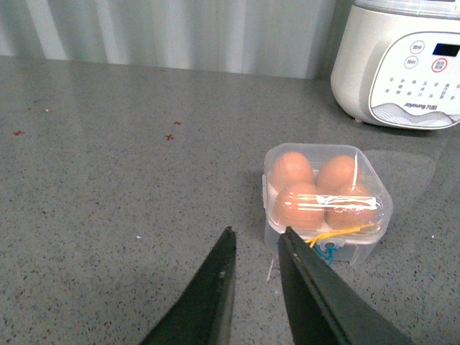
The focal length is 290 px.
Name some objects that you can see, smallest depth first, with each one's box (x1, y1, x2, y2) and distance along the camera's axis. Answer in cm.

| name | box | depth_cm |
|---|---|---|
| brown egg | [326, 185, 378, 230] | 22.3 |
| brown egg | [272, 183, 324, 230] | 22.5 |
| clear plastic container | [262, 144, 392, 264] | 22.5 |
| brown egg | [269, 152, 313, 192] | 26.4 |
| brown egg | [316, 155, 362, 195] | 26.5 |
| white rice cooker | [331, 0, 460, 129] | 39.4 |

